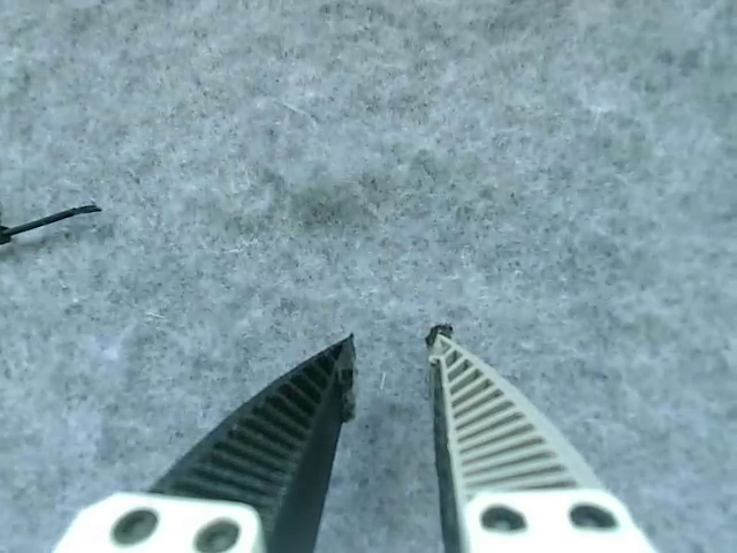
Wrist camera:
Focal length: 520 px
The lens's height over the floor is 5.3 inches.
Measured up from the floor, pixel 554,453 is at 1.6 inches.
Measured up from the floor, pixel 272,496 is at 2.1 inches.
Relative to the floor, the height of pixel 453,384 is 0.9 inches.
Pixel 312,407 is 1.2 inches above the floor.
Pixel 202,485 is 2.1 inches above the floor.
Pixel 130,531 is 2.6 inches above the floor.
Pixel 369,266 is 0.0 inches above the floor.
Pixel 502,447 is 1.5 inches above the floor.
